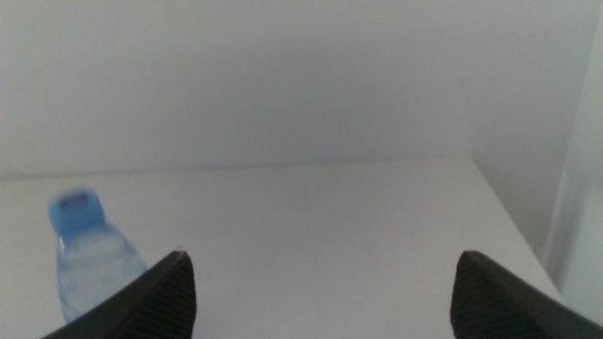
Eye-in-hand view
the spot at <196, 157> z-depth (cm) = 66.5
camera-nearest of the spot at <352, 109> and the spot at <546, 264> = spot at <352, 109>
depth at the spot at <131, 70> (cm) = 60.1
